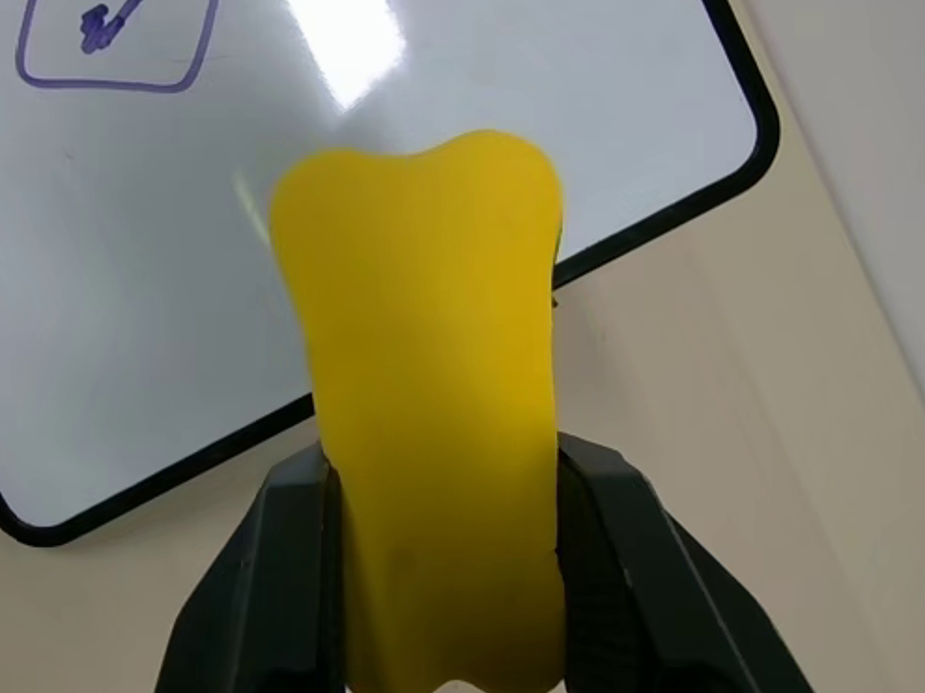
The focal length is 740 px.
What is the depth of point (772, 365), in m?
0.196
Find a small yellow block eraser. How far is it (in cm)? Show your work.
Location: (415, 258)
Edges: (412, 156), (446, 680)
Span in pixels = √((446 - 412)² + (680 - 156)²) = 525 px
Real span ≈ 5.9 cm
Distance = focal length × real span / span in pixels = 740 × 5.9 / 525 = 8.3 cm
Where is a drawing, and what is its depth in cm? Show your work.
Location: (96, 32)
Edges: (23, 21), (213, 21)
Span in pixels = 213 - 23 = 190 px
Real span ≈ 4.2 cm
Distance = focal length × real span / span in pixels = 740 × 4.2 / 190 = 16.4 cm
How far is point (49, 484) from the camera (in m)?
0.176
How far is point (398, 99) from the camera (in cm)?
16.0
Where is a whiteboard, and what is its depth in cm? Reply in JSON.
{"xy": [49, 137], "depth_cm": 16.3}
